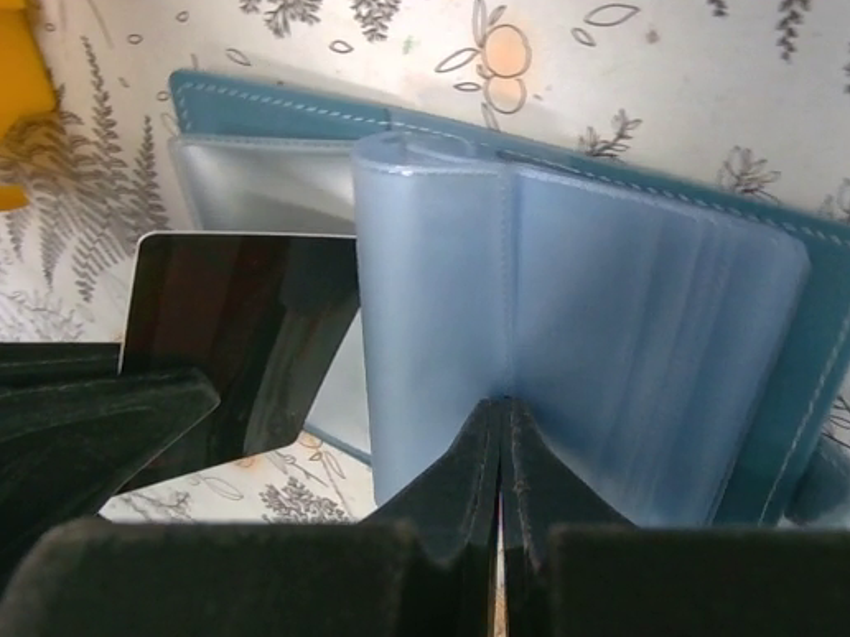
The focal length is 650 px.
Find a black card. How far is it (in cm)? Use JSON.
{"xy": [249, 308], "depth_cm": 15.0}
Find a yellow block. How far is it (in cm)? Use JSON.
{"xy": [15, 83], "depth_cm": 18.5}
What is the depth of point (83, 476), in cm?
13.7
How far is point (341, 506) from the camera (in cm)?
21.3
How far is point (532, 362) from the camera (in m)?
0.140
